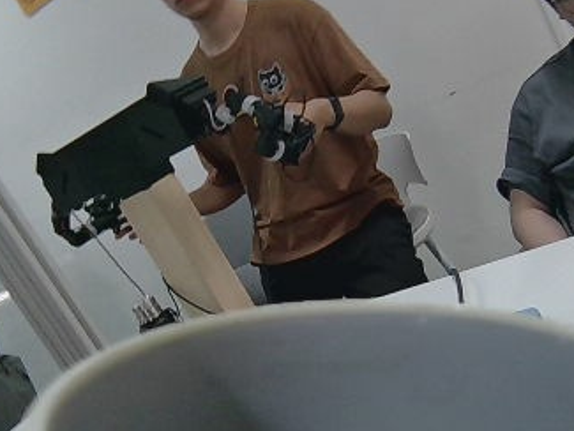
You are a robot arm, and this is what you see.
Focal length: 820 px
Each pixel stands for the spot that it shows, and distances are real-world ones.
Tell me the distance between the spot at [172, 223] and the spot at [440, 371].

The spot at [172, 223] and the spot at [440, 371] are 1.50 meters apart.

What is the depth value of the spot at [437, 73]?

The camera is separated from the spot at [437, 73] by 2.62 meters.

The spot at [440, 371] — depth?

The spot at [440, 371] appears at a camera distance of 0.14 meters.

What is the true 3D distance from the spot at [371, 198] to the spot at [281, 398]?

The actual distance between the spot at [371, 198] and the spot at [281, 398] is close to 1.77 meters.

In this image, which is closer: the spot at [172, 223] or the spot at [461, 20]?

For the spot at [172, 223] versus the spot at [461, 20], closer to the camera is the spot at [172, 223].

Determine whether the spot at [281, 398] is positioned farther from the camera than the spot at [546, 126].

No.

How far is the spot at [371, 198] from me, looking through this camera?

Along the camera's viewing axis, the spot at [371, 198] is 1.90 meters out.

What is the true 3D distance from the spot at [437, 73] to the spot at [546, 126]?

Between the spot at [437, 73] and the spot at [546, 126], the distance is 1.01 meters.

